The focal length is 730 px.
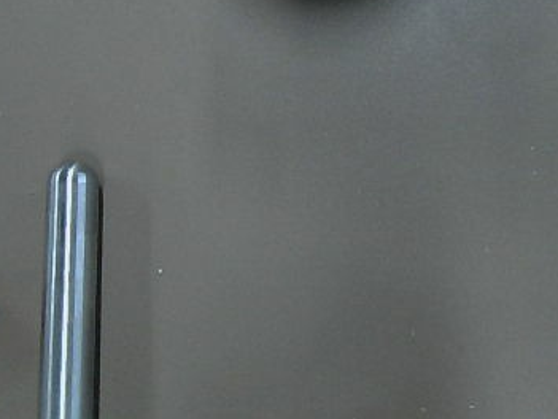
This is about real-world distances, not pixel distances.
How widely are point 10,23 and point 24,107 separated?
1.91 inches

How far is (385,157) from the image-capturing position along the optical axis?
360 millimetres

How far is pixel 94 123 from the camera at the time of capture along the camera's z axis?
39.1 cm

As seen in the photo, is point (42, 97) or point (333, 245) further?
point (42, 97)

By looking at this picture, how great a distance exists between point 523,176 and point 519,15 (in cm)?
8.2

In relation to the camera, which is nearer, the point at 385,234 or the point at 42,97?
the point at 385,234

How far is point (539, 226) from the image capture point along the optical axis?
0.343 metres

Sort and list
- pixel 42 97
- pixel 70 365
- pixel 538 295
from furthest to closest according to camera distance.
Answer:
pixel 42 97, pixel 70 365, pixel 538 295

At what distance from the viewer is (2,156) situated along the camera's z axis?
1.311ft

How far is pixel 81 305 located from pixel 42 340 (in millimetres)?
26

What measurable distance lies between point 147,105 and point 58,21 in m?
0.070

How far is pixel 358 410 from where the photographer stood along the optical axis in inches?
13.95

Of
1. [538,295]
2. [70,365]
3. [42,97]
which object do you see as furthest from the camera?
[42,97]

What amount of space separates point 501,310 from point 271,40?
176mm

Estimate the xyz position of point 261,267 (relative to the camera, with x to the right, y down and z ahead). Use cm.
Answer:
(-0.8, 2.8, 36.8)

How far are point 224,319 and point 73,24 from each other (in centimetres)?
17.7

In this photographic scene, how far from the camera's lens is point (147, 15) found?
390 mm

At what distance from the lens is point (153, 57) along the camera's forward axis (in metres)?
0.388

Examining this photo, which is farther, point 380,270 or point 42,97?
point 42,97

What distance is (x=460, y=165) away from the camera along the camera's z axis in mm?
353

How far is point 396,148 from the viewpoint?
1.179ft

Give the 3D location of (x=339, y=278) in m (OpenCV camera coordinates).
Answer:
(0.029, 0.033, 0.360)

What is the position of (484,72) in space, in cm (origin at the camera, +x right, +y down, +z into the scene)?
(10.1, -6.8, 35.3)
